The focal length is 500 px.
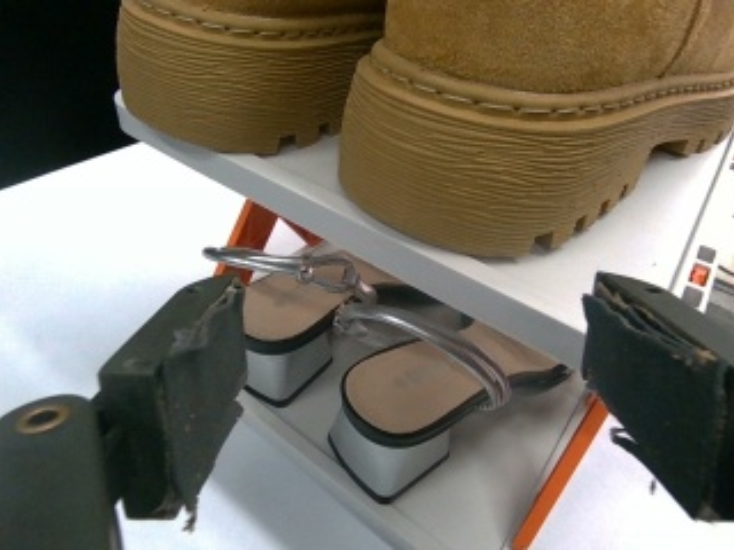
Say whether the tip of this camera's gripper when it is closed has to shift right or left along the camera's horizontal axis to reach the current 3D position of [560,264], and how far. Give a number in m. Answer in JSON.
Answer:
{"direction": "right", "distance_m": 0.047}

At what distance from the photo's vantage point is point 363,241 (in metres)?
0.16

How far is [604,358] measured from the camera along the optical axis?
8.8 centimetres

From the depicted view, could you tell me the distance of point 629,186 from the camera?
0.17m

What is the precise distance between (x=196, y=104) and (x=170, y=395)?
13.2cm

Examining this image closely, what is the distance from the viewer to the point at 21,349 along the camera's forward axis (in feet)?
1.04

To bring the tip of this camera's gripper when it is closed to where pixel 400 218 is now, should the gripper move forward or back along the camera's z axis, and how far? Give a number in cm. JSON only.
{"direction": "forward", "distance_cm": 3.4}

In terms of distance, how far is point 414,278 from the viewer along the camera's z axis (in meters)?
0.15

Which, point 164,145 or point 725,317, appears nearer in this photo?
point 164,145

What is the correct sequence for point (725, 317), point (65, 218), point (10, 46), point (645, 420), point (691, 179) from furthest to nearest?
point (725, 317) → point (10, 46) → point (65, 218) → point (691, 179) → point (645, 420)

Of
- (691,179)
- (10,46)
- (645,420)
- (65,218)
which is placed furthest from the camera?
(10,46)

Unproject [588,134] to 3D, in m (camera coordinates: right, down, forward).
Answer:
(0.060, -0.038, 0.133)

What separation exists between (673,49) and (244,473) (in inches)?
10.37

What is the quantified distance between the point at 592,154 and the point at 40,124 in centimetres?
120.3

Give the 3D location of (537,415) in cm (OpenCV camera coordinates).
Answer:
(10.3, 8.5, 29.8)

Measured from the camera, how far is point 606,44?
0.412 ft

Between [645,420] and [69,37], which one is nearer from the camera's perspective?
[645,420]

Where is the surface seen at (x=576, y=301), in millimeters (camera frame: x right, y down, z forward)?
(57, 7, 133)

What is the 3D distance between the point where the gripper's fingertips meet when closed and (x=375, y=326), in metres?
0.18

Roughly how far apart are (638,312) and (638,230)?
96 mm

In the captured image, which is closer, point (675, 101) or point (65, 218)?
point (675, 101)

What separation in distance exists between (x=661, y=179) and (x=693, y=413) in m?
0.15

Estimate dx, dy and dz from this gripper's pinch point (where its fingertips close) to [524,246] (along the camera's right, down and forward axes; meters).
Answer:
(0.036, -0.015, 0.032)

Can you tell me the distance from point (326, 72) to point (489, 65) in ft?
0.25

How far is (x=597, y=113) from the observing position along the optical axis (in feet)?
0.45

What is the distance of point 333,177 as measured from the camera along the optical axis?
0.18m

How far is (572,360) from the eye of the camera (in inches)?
5.01
